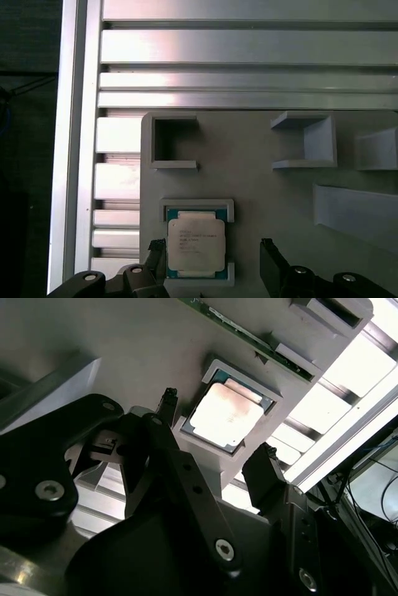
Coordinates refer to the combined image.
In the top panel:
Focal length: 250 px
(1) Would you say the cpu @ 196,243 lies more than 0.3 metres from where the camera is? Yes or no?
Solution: No.
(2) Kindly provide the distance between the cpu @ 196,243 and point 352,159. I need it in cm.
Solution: 14.3 centimetres.
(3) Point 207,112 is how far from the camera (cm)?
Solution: 20.7 centimetres.
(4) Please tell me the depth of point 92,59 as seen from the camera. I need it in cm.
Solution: 21.8 centimetres.
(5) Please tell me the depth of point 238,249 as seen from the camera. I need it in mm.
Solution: 197 millimetres.
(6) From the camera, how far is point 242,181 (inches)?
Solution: 7.9 inches.
